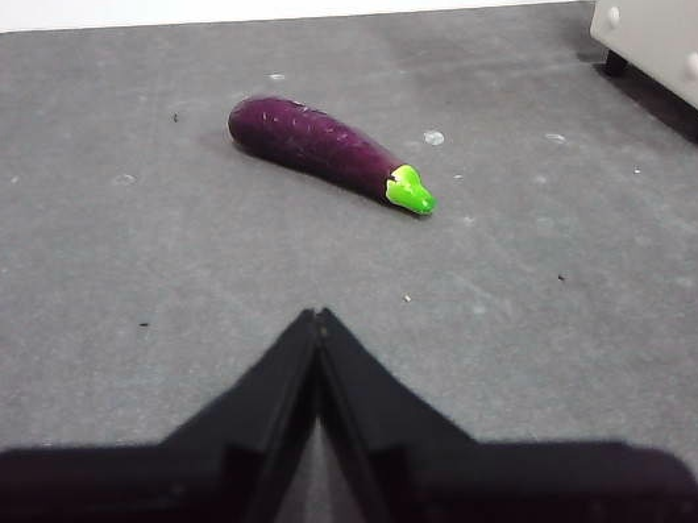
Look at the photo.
Ignore everything else; how wide is the eggplant @ [325, 148] (inches)? Tell me briefly.
About 1.5 in.

distance camera the eggplant @ [325, 148]
Measure in inches. Tell me briefly.
I'd estimate 15.2 in.

